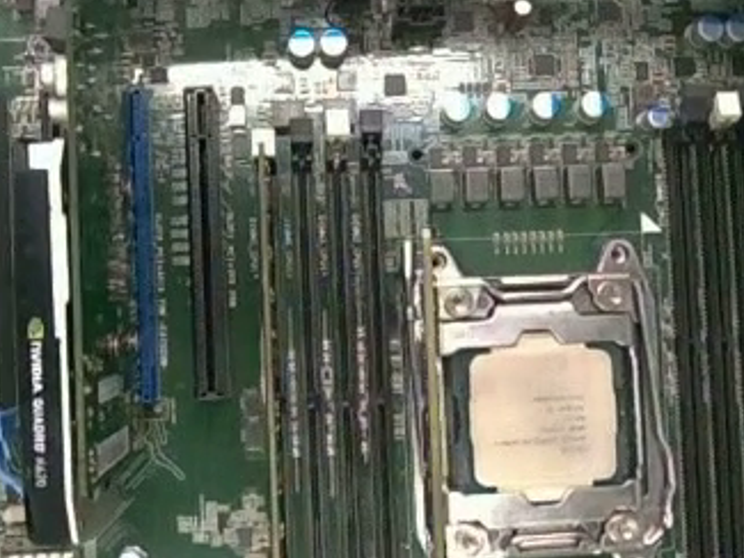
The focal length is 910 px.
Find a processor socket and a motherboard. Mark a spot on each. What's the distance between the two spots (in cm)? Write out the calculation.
Processor socket: at (543, 412), depth ≈ 26.5 cm
Motherboard: at (227, 74), depth ≈ 27.0 cm
Gap across the image ≈ 13.7 cm
Depth gap = 27.0 − 26.5 = 0.5 cm
Straight-line distance = √(gap across the image² + depth gap²) = √(13.7² + 0.5²) = 13.7 cm
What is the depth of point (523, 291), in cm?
26.9
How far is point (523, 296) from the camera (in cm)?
27.0
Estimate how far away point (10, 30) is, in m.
0.266
